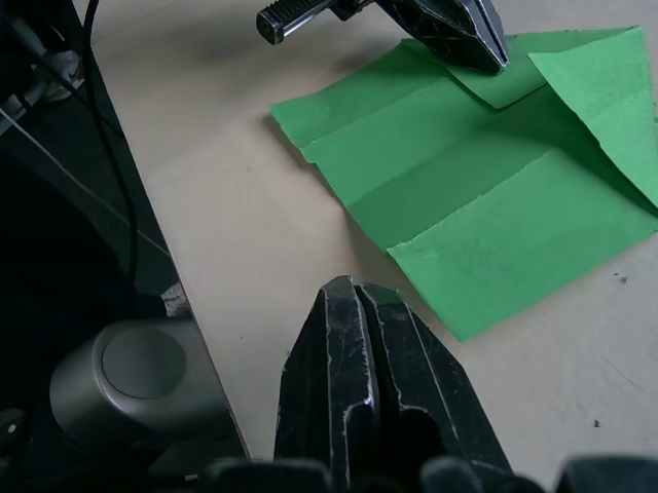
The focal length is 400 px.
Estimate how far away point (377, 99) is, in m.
0.182
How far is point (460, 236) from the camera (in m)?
0.128
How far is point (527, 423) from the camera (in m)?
0.109
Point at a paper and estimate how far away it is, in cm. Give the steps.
Location: (499, 185)
Edges: (362, 227), (650, 81)
Span in pixels = sqrt((650 - 362)^2 + (227 - 81)^2) = 323 px
Real span: about 11.9 cm
Distance from the camera = focal length * real span / span in pixels = 400 * 11.9 / 323 = 14.7 cm
